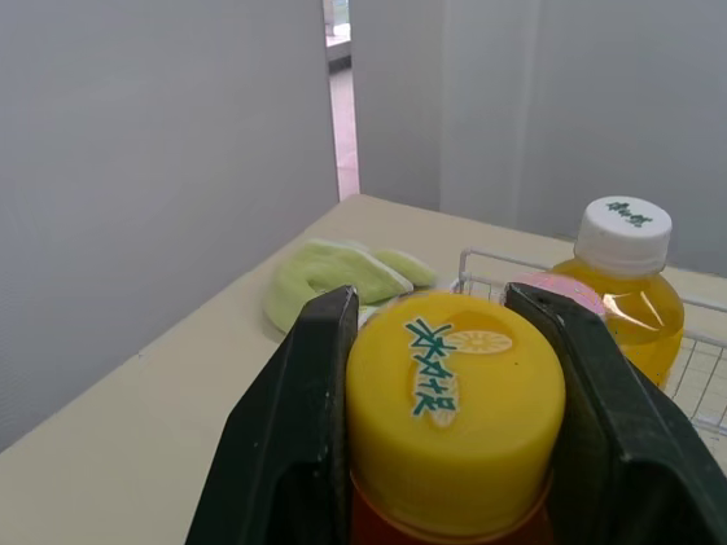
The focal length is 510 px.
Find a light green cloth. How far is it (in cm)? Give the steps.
Position in the image: (323, 267)
Edges: (265, 296), (379, 260)
Apparent span = √((379 - 265)² + (296 - 260)²) = 120 px
Real span ≈ 14.1 cm
Distance from the camera = focal length × real span / apparent span = 510 × 14.1 / 120 = 59.9 cm
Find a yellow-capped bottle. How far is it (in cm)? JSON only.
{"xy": [622, 244], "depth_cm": 18.8}
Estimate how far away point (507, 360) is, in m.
0.071
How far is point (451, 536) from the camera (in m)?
0.067
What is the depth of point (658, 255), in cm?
19.0
